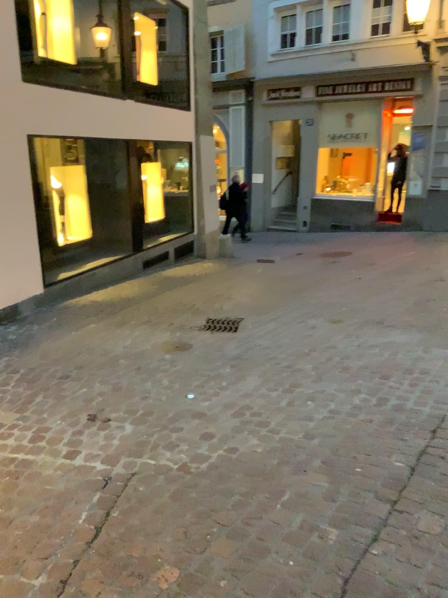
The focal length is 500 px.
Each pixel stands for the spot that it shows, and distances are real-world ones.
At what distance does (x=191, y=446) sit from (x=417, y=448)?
46.4 inches

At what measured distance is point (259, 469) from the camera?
96.3 inches

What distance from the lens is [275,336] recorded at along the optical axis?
4609 mm

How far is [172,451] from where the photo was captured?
2.67 metres

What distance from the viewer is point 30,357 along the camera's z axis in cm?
406

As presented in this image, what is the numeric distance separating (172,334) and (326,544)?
3.01 metres

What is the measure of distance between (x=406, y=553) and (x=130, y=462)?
4.50ft

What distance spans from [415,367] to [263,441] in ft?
5.08

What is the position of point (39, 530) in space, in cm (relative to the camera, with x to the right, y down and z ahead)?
(-76, 99, 207)

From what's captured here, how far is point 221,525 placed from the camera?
6.74 ft

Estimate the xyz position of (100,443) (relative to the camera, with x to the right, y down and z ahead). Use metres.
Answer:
(-0.68, 0.84, 2.75)

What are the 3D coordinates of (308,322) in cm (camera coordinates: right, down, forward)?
(85, 30, 497)

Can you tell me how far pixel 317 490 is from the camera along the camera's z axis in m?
2.24

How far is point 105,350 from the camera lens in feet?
13.9

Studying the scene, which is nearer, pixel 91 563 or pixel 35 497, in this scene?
pixel 91 563

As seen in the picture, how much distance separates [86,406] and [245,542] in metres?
1.61

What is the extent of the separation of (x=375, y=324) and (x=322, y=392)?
1.70 metres

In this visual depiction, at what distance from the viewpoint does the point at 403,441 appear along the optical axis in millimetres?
2604

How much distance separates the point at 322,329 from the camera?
15.5ft
